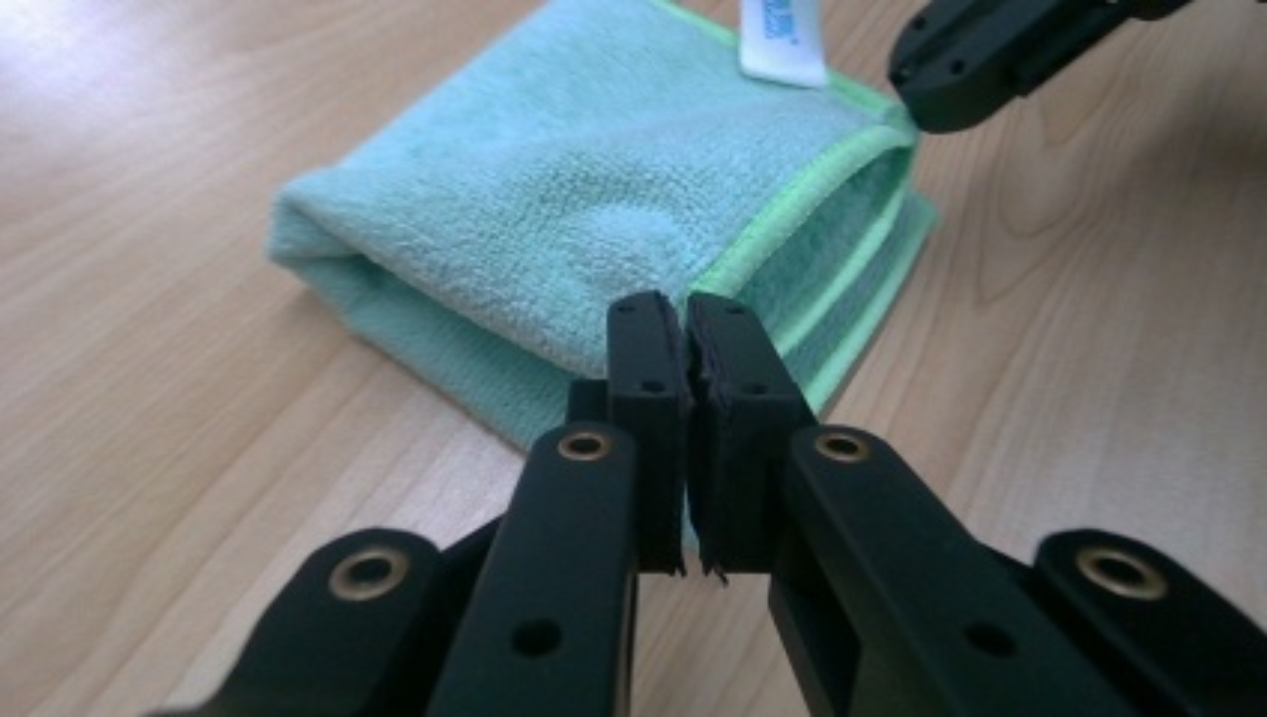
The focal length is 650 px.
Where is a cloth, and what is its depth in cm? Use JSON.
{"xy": [599, 171], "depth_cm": 13.5}
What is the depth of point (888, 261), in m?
0.174
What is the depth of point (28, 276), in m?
0.163
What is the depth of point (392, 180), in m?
0.133
